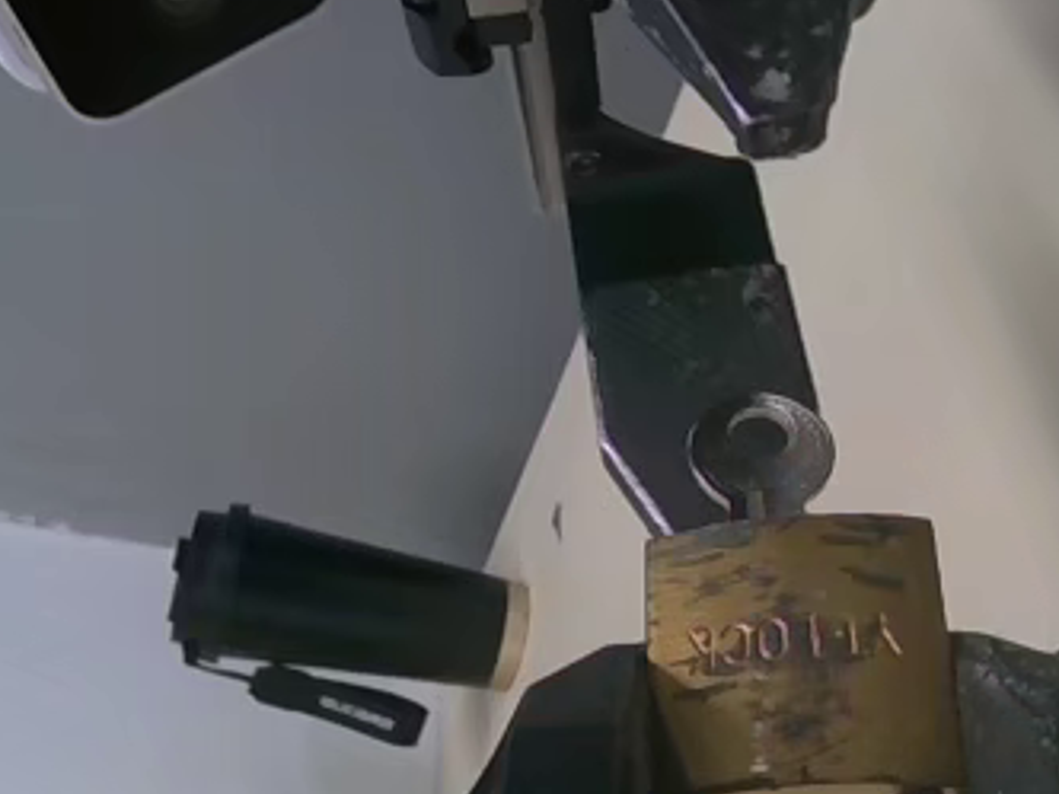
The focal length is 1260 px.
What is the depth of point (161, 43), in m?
0.155
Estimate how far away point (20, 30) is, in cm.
14.5
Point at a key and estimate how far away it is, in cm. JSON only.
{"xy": [763, 463], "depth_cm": 12.0}
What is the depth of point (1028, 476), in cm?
25.6
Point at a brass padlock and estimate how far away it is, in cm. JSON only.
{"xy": [795, 664], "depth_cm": 9.4}
